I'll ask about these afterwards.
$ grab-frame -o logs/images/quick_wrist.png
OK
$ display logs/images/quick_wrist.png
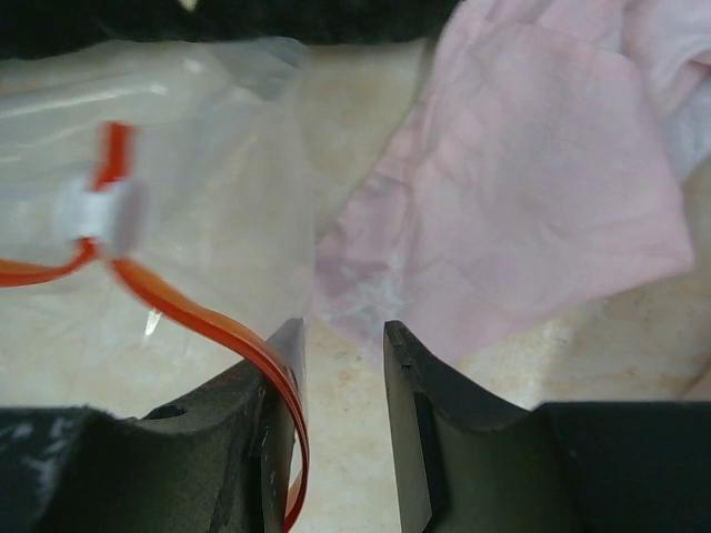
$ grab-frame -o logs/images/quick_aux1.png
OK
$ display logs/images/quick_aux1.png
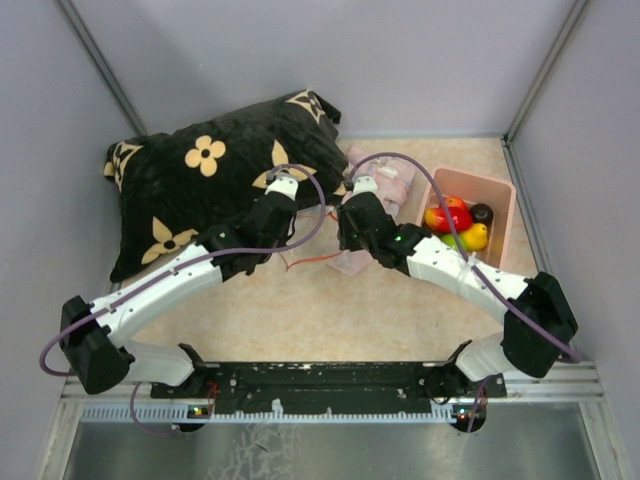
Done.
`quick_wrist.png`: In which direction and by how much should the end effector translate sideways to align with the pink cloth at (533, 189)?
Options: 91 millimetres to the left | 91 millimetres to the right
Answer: 91 millimetres to the right
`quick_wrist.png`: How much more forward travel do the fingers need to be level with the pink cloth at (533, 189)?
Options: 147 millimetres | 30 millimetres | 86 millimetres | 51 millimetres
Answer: 86 millimetres
